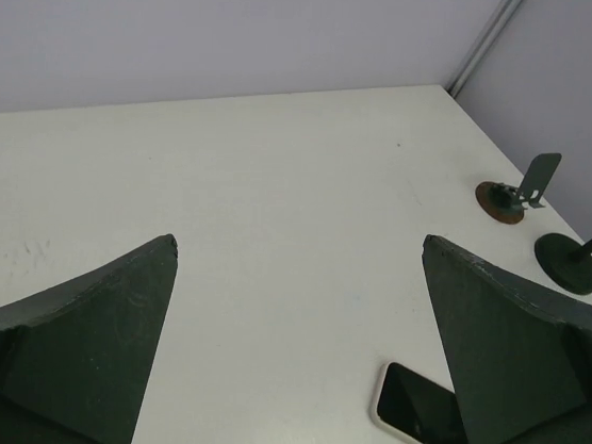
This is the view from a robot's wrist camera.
### left or right for the phone located at [415, 410]
right

### remaining fingertip advance to the phone located at [415, 410] in centimetres? Leave out the unit.
2.4

